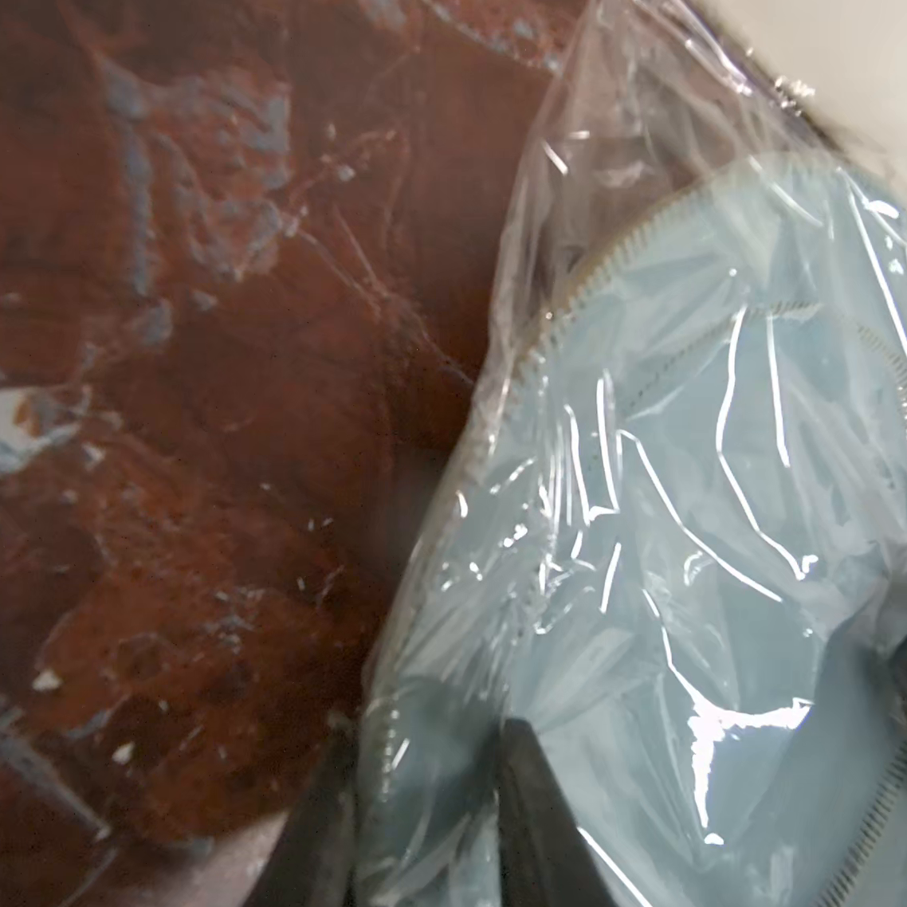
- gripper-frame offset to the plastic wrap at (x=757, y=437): 2.7 in right, 1.5 in up and 1.6 in forward
